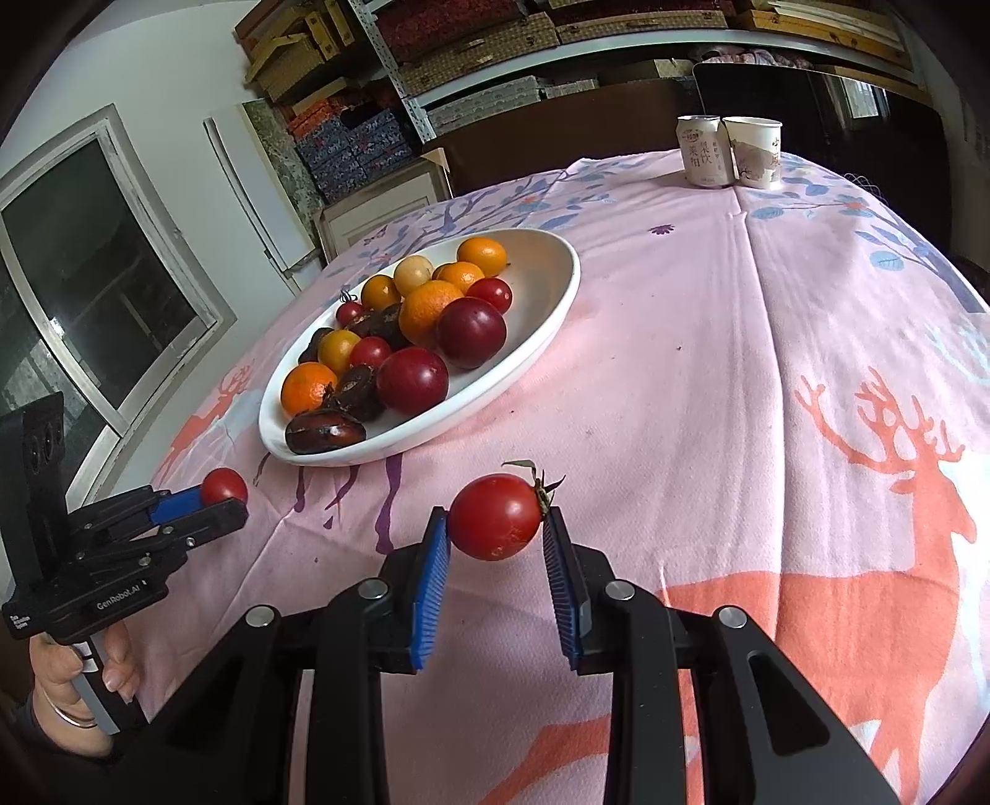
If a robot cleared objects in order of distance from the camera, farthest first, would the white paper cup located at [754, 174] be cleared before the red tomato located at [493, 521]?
yes
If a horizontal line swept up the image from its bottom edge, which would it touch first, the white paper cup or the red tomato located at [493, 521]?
the red tomato
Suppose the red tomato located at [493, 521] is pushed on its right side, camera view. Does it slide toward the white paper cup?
no
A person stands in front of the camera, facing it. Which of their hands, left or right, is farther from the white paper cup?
right
